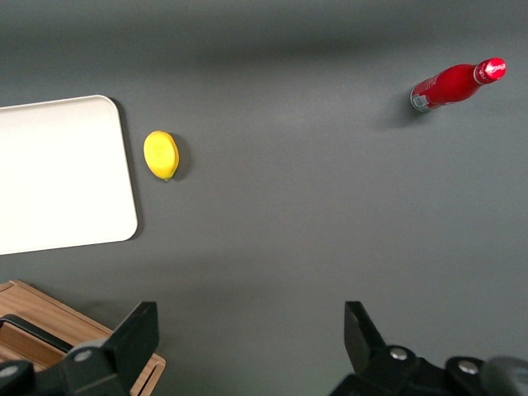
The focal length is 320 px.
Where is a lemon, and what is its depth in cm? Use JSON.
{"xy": [160, 148], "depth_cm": 54.7}
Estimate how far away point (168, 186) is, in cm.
59.6
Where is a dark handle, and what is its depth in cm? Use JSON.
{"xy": [10, 318], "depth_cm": 49.9}
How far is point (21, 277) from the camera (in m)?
0.621
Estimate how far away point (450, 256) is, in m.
0.611
